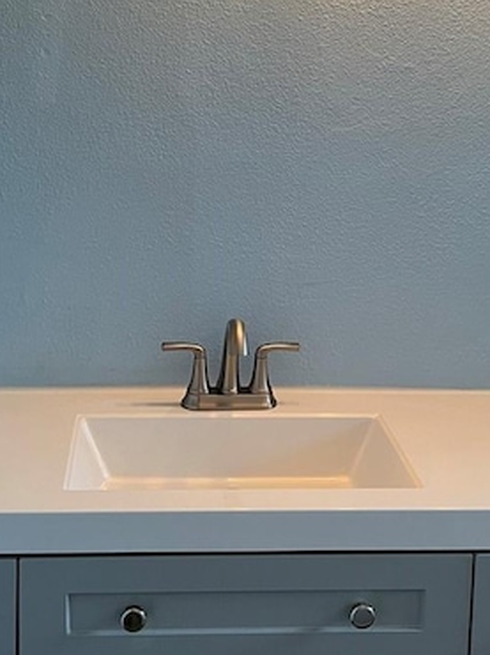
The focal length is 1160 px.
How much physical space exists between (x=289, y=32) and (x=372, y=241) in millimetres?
440

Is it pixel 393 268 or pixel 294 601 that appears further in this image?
pixel 393 268

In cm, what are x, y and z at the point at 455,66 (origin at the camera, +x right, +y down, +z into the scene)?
(41, -50, 221)

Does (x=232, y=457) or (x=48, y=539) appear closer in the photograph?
(x=48, y=539)

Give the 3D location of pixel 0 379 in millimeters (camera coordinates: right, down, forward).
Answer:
(-478, 99, 2297)

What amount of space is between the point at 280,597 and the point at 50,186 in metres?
0.88

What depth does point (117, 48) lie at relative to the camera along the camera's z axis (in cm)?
215

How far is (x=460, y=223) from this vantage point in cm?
228

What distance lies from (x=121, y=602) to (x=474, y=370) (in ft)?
2.99

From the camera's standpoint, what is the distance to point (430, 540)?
72.1 inches

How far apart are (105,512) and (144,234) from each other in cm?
65

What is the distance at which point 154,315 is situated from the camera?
2281 mm

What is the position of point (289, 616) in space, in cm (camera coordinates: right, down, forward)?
(7, 44, 185)

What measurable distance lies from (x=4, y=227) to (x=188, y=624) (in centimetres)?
83

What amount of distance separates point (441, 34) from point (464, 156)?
9.6 inches

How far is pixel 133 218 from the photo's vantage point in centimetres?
223

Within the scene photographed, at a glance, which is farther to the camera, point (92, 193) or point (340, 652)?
point (92, 193)

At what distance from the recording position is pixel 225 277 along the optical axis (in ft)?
7.45

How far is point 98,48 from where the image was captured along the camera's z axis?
2145mm

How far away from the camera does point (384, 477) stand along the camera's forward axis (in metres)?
2.06

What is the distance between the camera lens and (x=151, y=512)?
178cm
